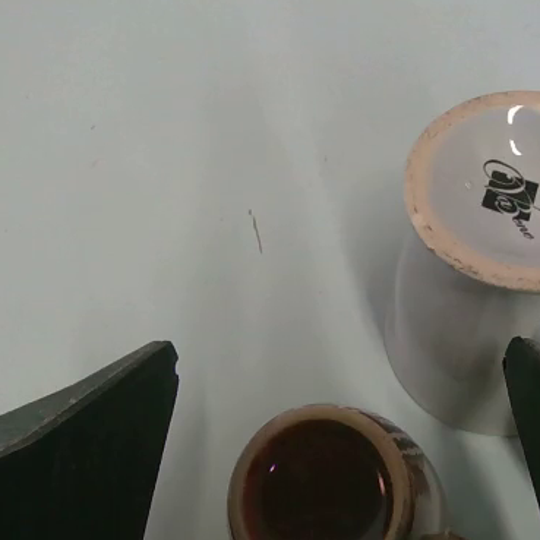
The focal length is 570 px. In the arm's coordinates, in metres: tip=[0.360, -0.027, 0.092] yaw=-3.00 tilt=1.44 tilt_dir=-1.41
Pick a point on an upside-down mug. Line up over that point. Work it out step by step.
Upside-down mug: at (520, 256)
Where the gripper would land: (367, 441)
Error right in the picture ≈ 0.048 m
Error up in the picture ≈ 0.019 m
Picture right, in the arm's axes = (cos(yaw), sin(yaw)) = (cos(-3.00), sin(-3.00)) = (-0.990, -0.141)
Picture up, in the arm's axes = (-sin(yaw), cos(yaw)) = (0.141, -0.990)
Move = error right × picture right + error up × picture up = 0.048 × (-0.990, -0.141) + 0.019 × (0.141, -0.990) = (-0.045, -0.026) m
New position = tip + move = (0.360, -0.027) + (-0.045, -0.026) = (0.315, -0.053) m
Length of the move = √((-0.045)² + (-0.026)²) = 0.052 m
Lined up already (within 0.02 m)? 0.052 ≥ 0.02, so no
